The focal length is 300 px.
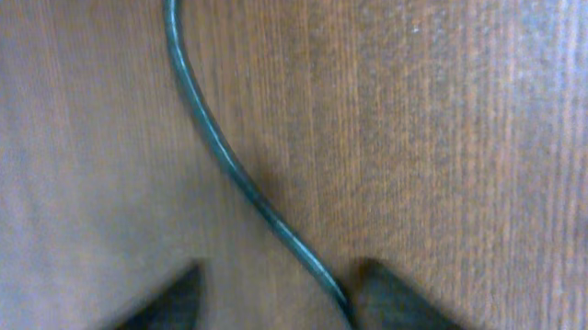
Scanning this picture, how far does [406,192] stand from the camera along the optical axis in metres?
0.09

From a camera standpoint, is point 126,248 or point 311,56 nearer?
point 311,56

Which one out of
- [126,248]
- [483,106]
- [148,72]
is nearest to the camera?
[483,106]

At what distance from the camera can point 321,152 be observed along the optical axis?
0.10 metres

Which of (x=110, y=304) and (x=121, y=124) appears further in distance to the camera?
(x=110, y=304)

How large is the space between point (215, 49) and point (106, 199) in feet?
0.30

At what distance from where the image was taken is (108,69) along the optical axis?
131mm

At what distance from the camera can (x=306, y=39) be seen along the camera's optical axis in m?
0.10

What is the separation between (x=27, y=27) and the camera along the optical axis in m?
0.15

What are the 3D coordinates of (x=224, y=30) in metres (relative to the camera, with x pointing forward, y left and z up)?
(0.107, 0.025, 0.049)

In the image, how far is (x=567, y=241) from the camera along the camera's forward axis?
79 mm

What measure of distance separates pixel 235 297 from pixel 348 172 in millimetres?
72

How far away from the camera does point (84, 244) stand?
0.510 feet

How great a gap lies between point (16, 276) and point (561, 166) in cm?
27.6

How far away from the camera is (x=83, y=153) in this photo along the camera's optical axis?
14.5cm

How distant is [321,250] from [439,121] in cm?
5.7

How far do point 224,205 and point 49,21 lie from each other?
0.13 m

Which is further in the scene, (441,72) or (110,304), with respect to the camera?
(110,304)

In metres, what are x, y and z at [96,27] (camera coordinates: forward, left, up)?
(0.130, 0.088, 0.061)

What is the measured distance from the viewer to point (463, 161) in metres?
0.09

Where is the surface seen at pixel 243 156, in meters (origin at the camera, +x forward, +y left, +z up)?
(0.112, 0.019, 0.003)

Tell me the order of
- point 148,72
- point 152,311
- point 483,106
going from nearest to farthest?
point 152,311
point 483,106
point 148,72

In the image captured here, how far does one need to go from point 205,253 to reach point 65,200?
0.09 m
